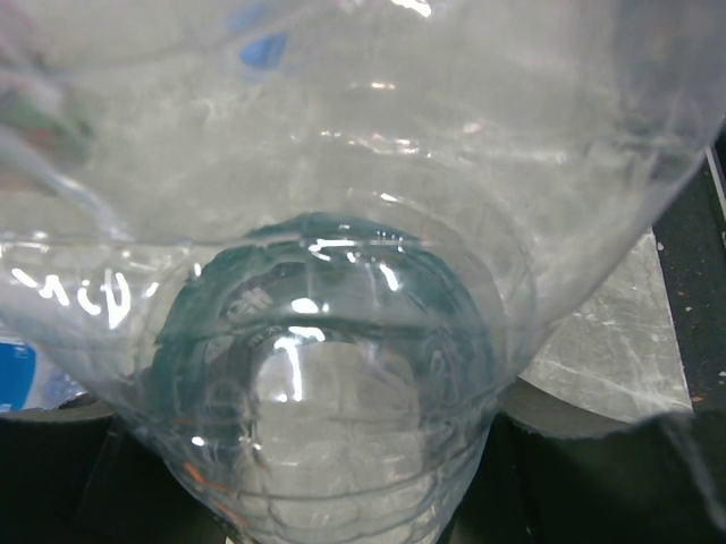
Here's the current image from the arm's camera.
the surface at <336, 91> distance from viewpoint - 28.2 centimeters
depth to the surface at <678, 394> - 17.5 centimeters
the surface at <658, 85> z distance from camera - 25.5 centimeters
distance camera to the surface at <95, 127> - 30.4 centimeters
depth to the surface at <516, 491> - 7.3 centimeters
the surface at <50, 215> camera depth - 28.0 centimeters
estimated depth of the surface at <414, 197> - 25.4 centimeters
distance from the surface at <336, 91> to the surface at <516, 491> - 26.2 centimeters
